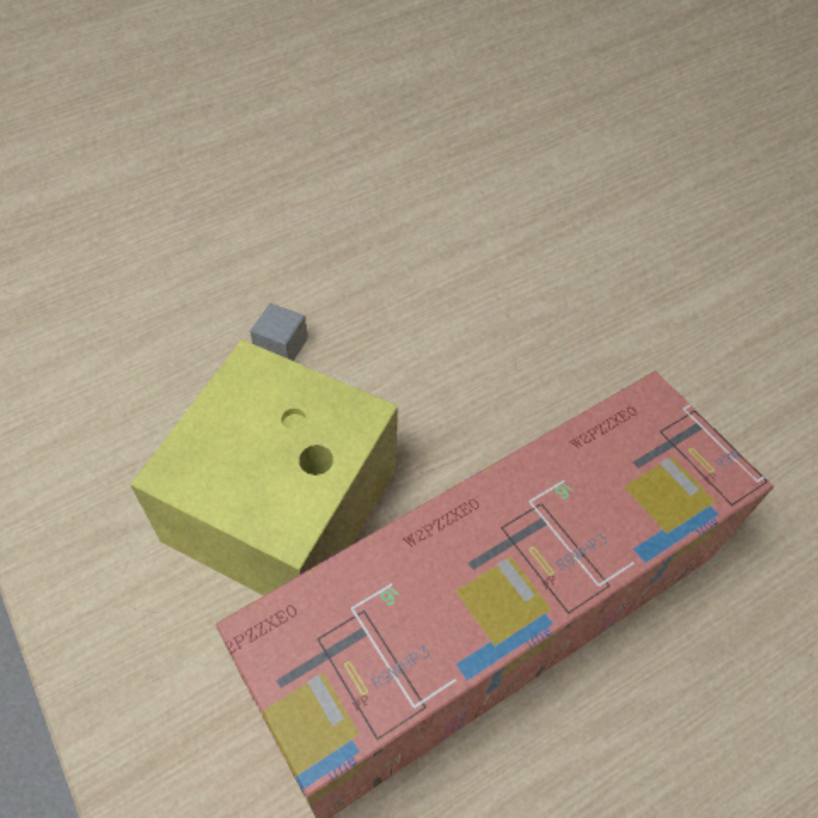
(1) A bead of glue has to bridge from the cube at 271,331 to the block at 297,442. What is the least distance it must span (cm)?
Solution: 3.4 centimeters
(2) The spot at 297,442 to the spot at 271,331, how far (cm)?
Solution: 11.3 centimeters
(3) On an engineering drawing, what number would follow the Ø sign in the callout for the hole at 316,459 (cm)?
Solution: 1.7 centimeters
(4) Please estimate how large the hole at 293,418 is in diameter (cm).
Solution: 1.2 centimeters
